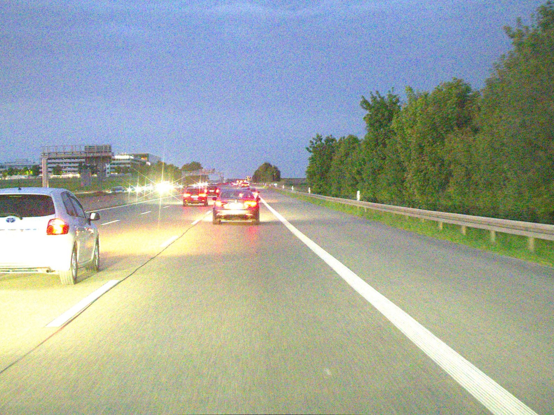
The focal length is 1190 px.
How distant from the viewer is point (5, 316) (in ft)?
45.6

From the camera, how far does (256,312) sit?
1454 centimetres

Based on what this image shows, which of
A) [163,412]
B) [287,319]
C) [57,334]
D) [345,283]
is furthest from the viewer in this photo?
[345,283]

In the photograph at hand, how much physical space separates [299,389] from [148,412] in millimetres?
1359

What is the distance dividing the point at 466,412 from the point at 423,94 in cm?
5979

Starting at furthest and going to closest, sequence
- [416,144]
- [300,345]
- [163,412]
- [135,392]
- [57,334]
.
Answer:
[416,144]
[57,334]
[300,345]
[135,392]
[163,412]

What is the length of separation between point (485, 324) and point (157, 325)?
12.0 feet

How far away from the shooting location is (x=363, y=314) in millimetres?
14296

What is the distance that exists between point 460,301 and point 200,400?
789cm

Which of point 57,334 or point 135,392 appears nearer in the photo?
point 135,392

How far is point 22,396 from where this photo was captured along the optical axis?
865cm

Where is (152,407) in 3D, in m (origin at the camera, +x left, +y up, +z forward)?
(0.88, -1.39, 8.31)

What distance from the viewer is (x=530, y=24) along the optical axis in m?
40.7

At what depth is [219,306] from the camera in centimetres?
1519

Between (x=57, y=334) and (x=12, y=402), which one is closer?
(x=12, y=402)

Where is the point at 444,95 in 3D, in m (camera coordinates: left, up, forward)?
(-8.91, 5.94, 63.21)

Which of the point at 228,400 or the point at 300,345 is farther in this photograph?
the point at 300,345

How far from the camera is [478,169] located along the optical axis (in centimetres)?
4847

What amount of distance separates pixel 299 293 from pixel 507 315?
386 cm

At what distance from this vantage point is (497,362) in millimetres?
10439

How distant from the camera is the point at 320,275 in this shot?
2020 centimetres

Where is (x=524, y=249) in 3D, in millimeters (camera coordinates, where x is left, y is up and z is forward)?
(-5477, -935, 26316)

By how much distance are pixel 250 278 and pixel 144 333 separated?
7.60 meters
